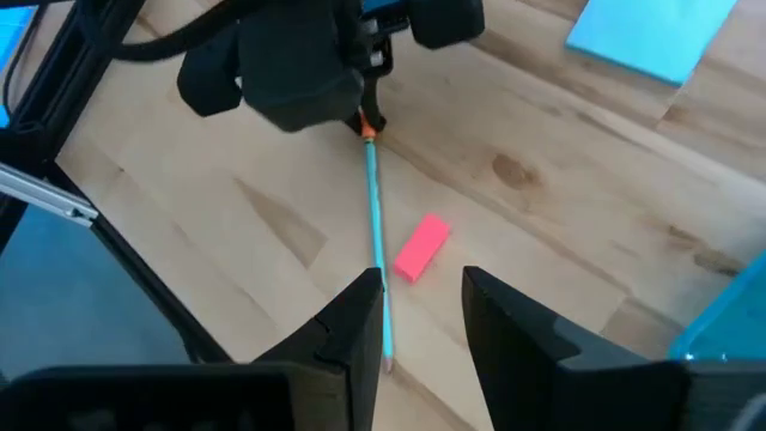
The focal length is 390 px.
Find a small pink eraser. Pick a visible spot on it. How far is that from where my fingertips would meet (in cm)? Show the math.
Where the fingertips would meet: at (428, 284), depth ≈ 10.9 cm
Small pink eraser: at (419, 247), depth ≈ 27.6 cm
Forward = object depth − fingertip depth = 27.6 − 10.9 = 16.7 cm
Right of the fingertips ≈ 1.0 cm
Down from the fingertips ≈ 0.2 cm
Straight-line distance = √(forward² + right² + down²) = √(16.7² + 1.0² + 0.2²) = 16.7 cm
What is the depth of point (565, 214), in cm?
24.9
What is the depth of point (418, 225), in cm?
28.2
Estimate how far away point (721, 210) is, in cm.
22.1
